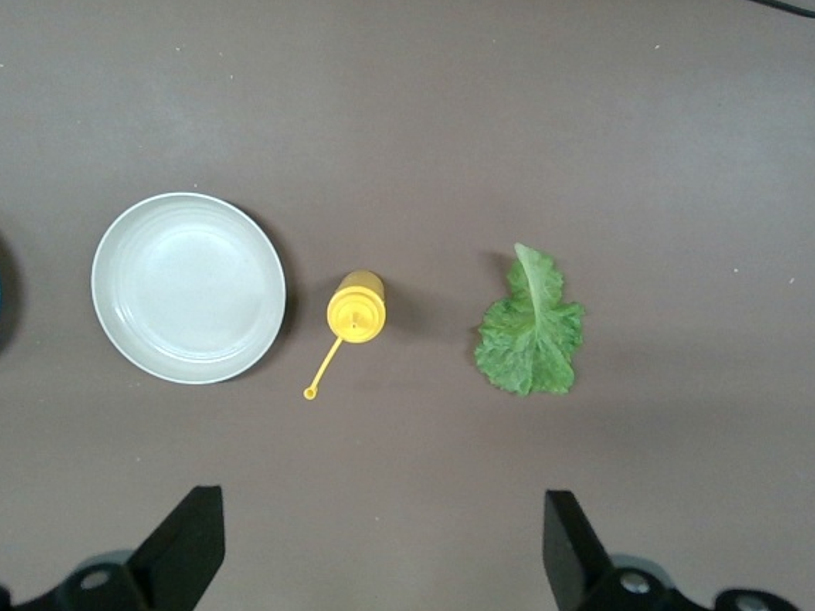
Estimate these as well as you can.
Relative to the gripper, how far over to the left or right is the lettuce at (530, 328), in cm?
It's 12.6 cm right.
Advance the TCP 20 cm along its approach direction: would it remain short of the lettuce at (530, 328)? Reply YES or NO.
YES
